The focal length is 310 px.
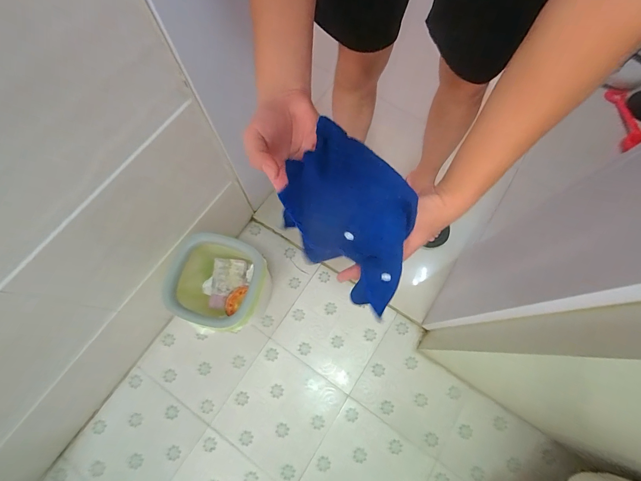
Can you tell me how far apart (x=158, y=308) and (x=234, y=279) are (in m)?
0.219

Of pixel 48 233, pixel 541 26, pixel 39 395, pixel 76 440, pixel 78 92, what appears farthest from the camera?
pixel 76 440

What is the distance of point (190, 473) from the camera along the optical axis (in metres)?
0.866

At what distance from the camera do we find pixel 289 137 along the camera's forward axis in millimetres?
362

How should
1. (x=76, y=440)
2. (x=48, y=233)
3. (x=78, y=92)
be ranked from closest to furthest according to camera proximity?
(x=78, y=92) < (x=48, y=233) < (x=76, y=440)

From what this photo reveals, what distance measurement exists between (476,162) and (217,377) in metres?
0.921

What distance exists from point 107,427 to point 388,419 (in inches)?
31.98

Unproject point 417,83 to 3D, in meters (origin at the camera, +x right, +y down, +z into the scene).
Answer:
(0.347, -0.560, 1.104)

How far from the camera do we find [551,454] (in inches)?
33.52

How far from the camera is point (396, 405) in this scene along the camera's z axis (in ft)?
3.005

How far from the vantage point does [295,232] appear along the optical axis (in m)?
1.095

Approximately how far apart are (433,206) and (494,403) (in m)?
0.839

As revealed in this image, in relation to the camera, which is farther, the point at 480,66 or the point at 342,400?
the point at 342,400

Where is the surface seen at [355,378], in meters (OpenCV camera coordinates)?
(0.108, 0.423, 0.948)

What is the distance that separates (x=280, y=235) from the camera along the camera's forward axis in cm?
108.0

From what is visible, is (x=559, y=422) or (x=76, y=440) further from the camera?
(x=76, y=440)

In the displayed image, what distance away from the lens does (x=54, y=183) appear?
458 millimetres

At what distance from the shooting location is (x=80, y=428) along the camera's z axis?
89.2cm

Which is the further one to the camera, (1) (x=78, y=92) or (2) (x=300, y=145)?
(1) (x=78, y=92)

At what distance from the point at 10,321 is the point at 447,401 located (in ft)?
3.426

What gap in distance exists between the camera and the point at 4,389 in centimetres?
59.6

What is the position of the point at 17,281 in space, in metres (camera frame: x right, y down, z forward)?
(-0.480, 0.065, 0.490)

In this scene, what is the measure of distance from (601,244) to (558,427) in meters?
0.674
